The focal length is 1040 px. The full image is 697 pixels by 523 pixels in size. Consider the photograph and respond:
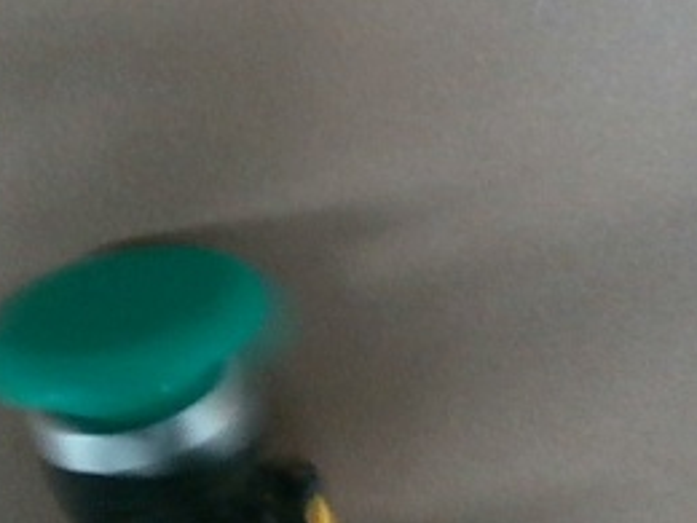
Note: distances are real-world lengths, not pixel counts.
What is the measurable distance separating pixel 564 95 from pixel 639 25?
0.042 feet

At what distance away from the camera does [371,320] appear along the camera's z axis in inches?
5.90

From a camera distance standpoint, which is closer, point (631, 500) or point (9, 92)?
point (9, 92)

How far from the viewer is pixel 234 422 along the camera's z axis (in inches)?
5.21

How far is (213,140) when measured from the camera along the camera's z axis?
14.0 cm

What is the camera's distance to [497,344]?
0.15 metres

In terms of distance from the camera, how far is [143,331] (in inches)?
5.10

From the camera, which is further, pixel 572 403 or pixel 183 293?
pixel 572 403

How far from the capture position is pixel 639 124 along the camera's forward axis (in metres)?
0.14

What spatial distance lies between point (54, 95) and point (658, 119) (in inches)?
3.18

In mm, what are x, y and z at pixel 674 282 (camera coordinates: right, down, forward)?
(45, 3, 149)

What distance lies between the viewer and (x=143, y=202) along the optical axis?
14.3 centimetres

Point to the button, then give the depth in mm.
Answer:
(130,333), 129 mm

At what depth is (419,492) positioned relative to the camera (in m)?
0.16

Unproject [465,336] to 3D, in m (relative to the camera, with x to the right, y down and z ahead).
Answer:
(0.016, 0.011, 0.151)

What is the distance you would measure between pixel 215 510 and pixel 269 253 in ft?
0.12

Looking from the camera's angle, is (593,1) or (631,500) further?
(631,500)

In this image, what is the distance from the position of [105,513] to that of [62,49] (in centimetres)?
6.1
